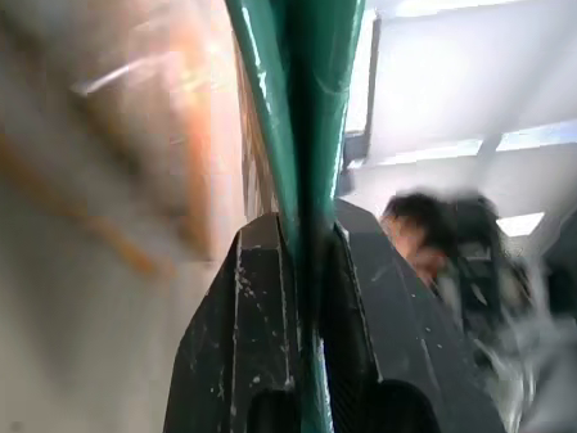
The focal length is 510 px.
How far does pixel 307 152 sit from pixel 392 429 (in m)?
0.04

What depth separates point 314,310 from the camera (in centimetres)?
7.8

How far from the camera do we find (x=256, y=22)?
0.201 ft

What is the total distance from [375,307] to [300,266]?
1.6 cm

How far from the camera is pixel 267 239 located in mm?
78

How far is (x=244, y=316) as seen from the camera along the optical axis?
0.07 m

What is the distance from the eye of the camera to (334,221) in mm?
77

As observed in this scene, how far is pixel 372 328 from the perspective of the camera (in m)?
0.06

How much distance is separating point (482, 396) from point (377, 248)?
2.3cm

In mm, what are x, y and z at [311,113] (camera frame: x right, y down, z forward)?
(3, -14, 67)

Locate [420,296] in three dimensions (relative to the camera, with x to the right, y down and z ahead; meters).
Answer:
(0.017, 0.011, 0.069)

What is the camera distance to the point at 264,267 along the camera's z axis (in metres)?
0.07

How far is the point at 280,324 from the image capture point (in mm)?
65

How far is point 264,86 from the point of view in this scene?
2.49 inches

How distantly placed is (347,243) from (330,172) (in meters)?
0.01

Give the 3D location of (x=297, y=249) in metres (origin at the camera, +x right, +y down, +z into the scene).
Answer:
(0.001, 0.005, 0.076)
